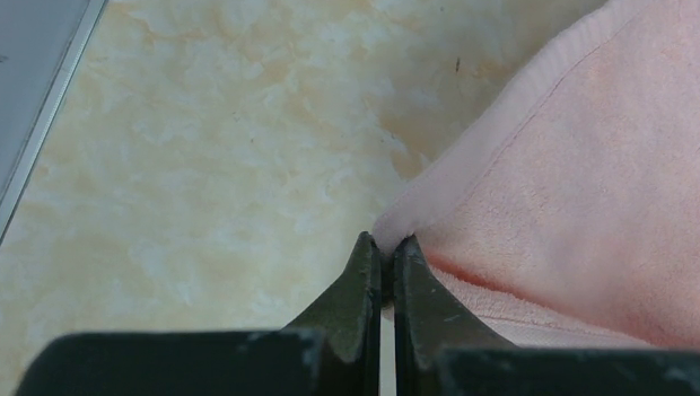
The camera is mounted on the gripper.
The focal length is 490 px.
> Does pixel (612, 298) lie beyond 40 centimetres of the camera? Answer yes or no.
No
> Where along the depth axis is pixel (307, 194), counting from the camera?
About 29.4 centimetres from the camera.
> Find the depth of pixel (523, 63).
Roughly 27.1 centimetres from the viewpoint.
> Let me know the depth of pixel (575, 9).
26.6 centimetres.
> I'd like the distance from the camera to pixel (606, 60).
Its depth is about 23.8 centimetres.
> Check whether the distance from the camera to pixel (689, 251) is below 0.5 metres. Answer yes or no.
Yes
